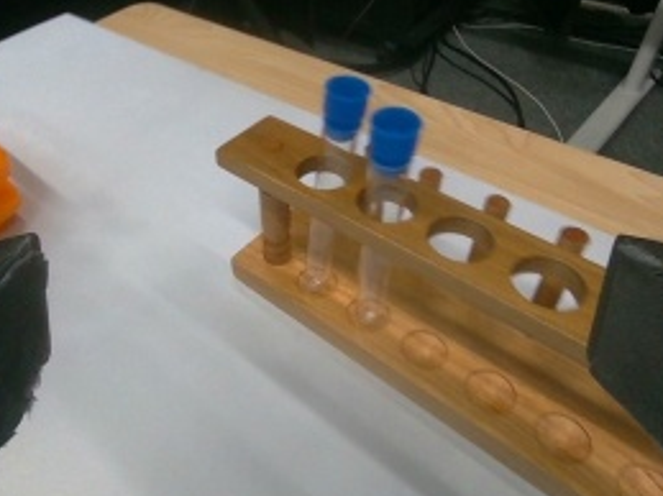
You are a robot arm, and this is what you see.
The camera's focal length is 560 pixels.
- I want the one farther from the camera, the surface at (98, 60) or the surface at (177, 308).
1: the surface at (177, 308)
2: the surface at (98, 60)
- 2
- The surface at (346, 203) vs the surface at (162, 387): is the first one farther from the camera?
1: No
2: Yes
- 1
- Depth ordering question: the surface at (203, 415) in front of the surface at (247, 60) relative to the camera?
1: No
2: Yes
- 2
